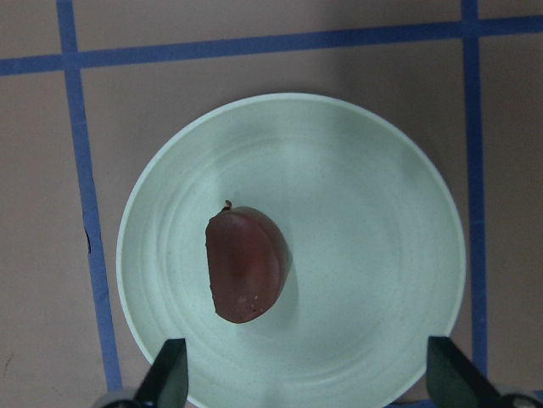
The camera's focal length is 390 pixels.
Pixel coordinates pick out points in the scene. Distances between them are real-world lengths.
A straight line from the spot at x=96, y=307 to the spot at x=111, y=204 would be 2.7 inches long.
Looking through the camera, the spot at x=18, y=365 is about 10.2 inches away.
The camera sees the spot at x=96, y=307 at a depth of 10.0 inches.
